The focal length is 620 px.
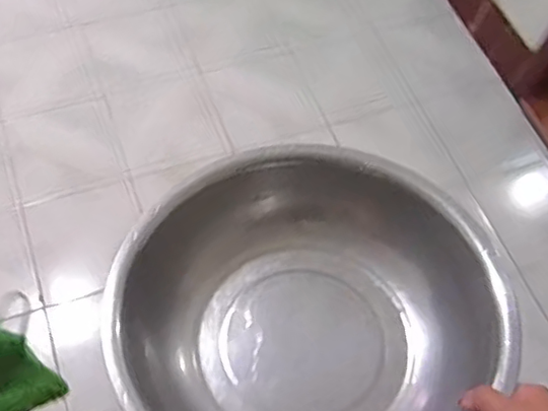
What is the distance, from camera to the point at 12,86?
178.9cm

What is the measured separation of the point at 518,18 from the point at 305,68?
62.6 cm

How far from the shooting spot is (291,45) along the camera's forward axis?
2008 millimetres

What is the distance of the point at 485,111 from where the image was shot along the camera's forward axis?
1910 mm

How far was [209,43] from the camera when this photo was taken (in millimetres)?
1955

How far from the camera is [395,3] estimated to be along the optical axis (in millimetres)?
2121

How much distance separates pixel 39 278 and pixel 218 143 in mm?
613

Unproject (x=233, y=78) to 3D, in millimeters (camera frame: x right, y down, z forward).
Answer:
(-121, -376, 1849)

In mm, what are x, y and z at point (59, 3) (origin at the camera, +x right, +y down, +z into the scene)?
(-692, -649, 1974)

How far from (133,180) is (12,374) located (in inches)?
52.21

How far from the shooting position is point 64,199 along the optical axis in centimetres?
165.3

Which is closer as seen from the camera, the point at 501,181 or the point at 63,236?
the point at 63,236

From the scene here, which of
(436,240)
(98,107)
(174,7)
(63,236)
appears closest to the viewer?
(436,240)

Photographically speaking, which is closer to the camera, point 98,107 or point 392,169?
point 392,169

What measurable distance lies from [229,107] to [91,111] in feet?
1.309

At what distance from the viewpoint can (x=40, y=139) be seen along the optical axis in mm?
1722

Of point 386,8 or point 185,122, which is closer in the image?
point 185,122

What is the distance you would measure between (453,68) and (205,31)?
793 millimetres

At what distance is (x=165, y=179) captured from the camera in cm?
170.6

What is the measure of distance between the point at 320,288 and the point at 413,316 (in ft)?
0.320

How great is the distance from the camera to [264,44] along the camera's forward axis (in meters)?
1.997

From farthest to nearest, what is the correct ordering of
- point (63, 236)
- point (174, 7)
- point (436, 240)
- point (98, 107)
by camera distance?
1. point (174, 7)
2. point (98, 107)
3. point (63, 236)
4. point (436, 240)

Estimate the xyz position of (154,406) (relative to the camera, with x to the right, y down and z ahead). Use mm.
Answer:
(-101, 169, 507)
